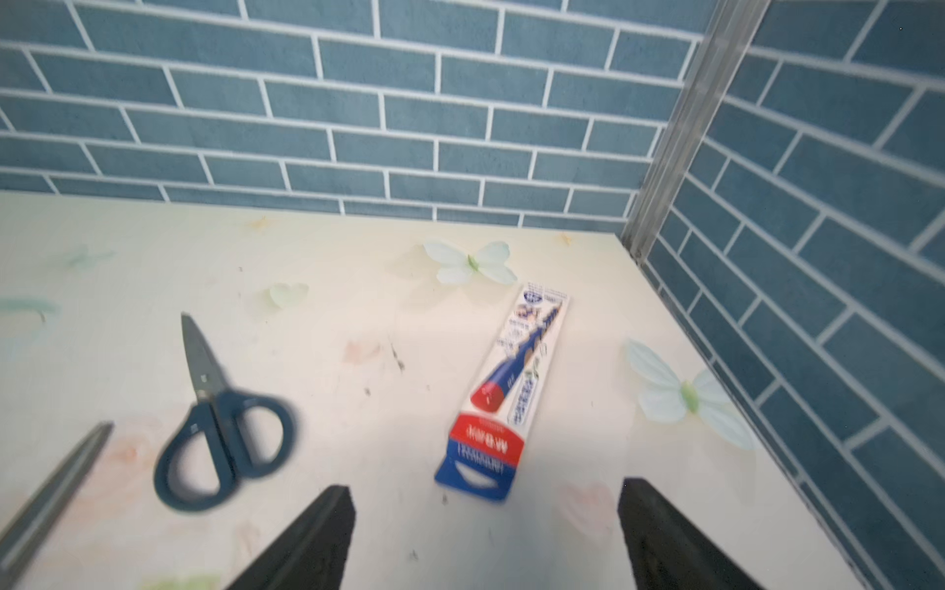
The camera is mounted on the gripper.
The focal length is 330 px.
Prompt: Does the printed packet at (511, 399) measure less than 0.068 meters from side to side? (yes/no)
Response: Yes

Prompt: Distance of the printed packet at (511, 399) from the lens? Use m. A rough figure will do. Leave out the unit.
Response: 0.23

